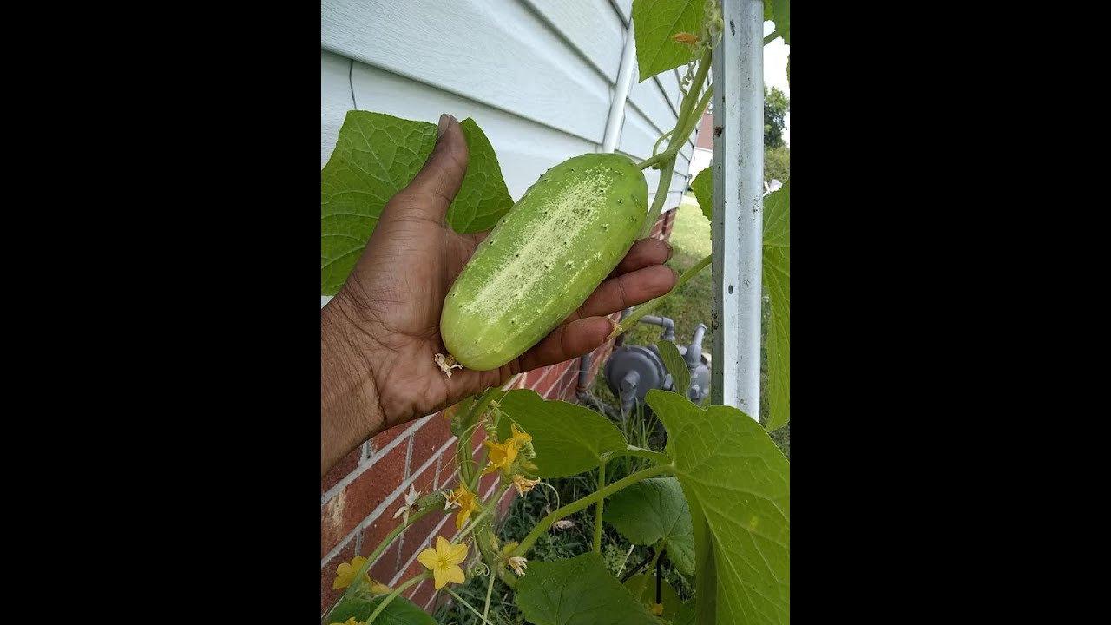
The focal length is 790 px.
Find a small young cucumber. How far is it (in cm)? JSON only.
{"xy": [544, 258], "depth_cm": 38.2}
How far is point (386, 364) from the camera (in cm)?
39.7
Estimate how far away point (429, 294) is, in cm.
40.8
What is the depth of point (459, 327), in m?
0.383
